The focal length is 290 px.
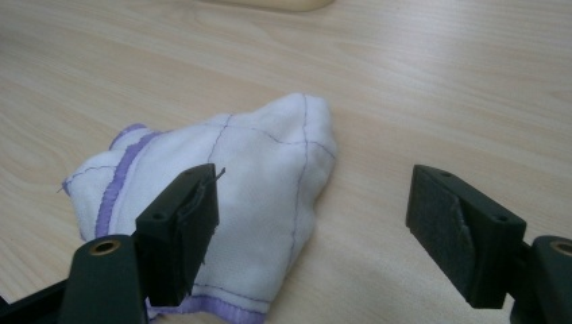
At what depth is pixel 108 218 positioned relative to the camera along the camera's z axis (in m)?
0.13

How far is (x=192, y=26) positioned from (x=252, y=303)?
0.26m

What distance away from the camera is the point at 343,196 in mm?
160

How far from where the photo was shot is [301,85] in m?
0.21

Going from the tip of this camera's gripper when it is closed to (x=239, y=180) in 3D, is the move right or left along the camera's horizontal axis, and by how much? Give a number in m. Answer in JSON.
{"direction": "left", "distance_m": 0.029}

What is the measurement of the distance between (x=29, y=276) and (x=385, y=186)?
200 mm

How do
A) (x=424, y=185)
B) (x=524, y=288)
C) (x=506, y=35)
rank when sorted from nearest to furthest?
(x=524, y=288), (x=424, y=185), (x=506, y=35)

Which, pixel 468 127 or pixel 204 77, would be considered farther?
pixel 204 77

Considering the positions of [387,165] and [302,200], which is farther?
[387,165]

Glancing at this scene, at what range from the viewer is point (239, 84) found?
223 millimetres

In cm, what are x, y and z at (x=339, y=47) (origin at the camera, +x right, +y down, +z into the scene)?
(4.3, -9.1, 23.3)

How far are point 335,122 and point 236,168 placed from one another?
0.08 meters

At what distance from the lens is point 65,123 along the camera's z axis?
0.735 feet

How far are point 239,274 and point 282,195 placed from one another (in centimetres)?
4.0

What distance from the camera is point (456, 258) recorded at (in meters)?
0.07

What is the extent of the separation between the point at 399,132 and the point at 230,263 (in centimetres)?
12.4

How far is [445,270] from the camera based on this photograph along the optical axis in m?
0.08

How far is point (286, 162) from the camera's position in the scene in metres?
0.14

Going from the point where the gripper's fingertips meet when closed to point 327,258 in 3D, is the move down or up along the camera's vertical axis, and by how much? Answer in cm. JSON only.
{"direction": "down", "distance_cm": 4.1}

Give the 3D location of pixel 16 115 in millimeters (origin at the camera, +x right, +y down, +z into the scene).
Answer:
(-219, -38, 237)

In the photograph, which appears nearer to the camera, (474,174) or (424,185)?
(424,185)

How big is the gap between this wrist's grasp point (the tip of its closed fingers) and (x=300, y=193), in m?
0.03

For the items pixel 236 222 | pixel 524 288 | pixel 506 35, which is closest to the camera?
pixel 524 288

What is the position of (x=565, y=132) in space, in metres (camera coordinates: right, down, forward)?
(0.158, -0.016, 0.164)

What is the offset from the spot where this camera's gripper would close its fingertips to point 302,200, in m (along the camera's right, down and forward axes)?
(0.000, 0.013, 0.034)

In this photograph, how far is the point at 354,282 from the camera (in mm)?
135

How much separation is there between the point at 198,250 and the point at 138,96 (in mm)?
194
